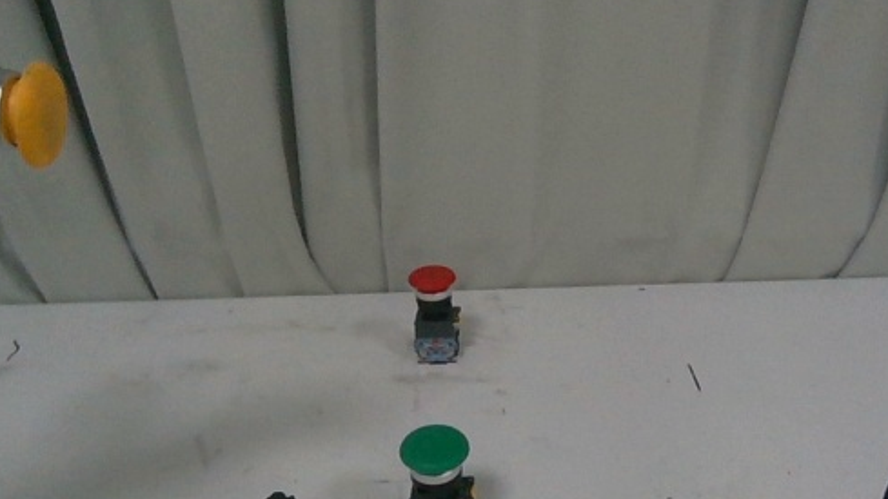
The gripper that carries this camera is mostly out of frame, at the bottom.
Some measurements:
1. what's the side-to-side gap from the fingers to the green button @ (434,450)
a. right by 48 millimeters
b. left by 48 millimeters
b.
2. By how much, and which way, is the round yellow-orange cap @ (35,106) off to the side of the gripper?
a. right by 213 millimeters
b. left by 213 millimeters
b.
3. Distance the end effector must still advance to draw even with the green button @ (434,450)?
a. 362 millimeters
b. 238 millimeters
c. 552 millimeters
b.
4. What's the approach-axis offset to the round yellow-orange cap @ (35,106) from the fingertips?
a. 359 millimeters
b. 532 millimeters
c. 163 millimeters
d. 242 millimeters
d.
